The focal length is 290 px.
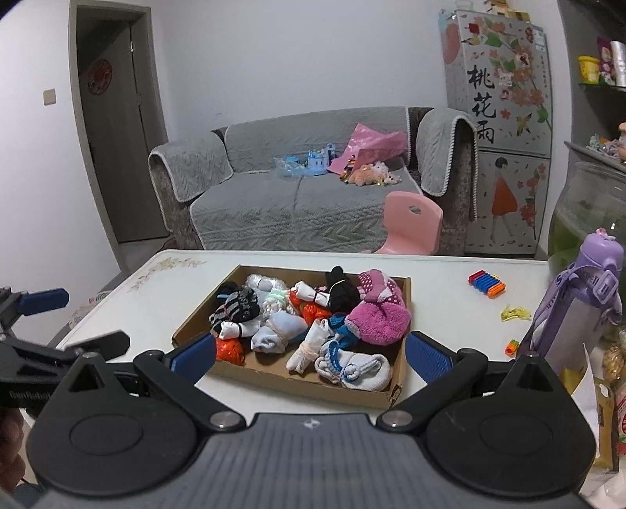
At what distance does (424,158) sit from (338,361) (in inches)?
42.83

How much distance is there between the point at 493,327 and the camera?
38.7 cm

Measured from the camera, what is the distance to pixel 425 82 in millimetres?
1384

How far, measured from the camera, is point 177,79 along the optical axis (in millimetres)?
1637

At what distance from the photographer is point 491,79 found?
0.912 m

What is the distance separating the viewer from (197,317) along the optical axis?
0.438m

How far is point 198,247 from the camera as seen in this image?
153.3cm

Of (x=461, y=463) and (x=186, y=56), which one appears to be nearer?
(x=461, y=463)

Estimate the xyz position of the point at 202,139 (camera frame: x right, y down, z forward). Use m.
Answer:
(-0.642, -0.769, 1.535)

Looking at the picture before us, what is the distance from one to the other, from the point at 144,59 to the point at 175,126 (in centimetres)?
63.9

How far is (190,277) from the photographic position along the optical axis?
0.636 metres

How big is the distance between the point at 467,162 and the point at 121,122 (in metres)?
2.362

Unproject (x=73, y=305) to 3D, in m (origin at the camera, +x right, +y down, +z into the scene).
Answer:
(-1.299, 0.204, 1.197)

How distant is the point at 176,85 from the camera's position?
5.460 ft

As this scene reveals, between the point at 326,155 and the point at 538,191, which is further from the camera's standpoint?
the point at 326,155

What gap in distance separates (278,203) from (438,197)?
0.703 metres

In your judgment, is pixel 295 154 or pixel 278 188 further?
pixel 295 154

